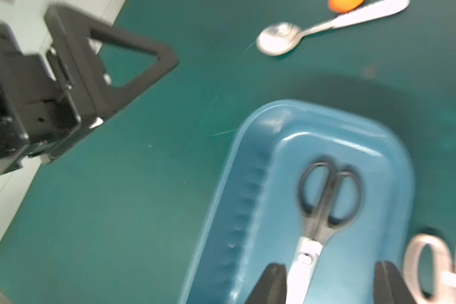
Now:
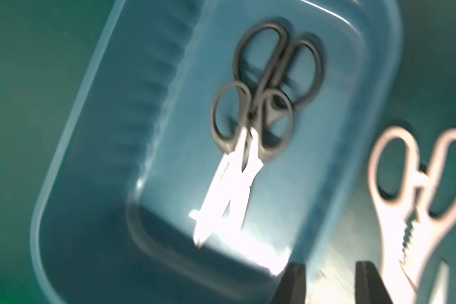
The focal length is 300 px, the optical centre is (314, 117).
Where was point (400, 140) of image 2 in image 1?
[430, 246]
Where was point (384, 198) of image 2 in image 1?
[425, 297]
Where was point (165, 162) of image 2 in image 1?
[251, 273]
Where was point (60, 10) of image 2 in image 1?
[180, 166]
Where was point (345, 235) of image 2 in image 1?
out of view
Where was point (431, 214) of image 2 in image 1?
out of view
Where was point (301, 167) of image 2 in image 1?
[353, 273]
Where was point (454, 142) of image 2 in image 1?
out of view
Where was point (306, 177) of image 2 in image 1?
[358, 281]
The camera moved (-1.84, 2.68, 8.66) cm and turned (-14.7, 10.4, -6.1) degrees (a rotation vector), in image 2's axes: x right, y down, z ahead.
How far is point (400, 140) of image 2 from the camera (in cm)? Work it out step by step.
Same point in image 1: (430, 246)
Lens distortion: small, but non-square pixels can throw off triangulation
Estimated depth ≈ 22.9 cm
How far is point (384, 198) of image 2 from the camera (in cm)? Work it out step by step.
Same point in image 1: (425, 297)
Lens distortion: small, but non-square pixels can throw off triangulation
Estimated depth ≈ 22.7 cm
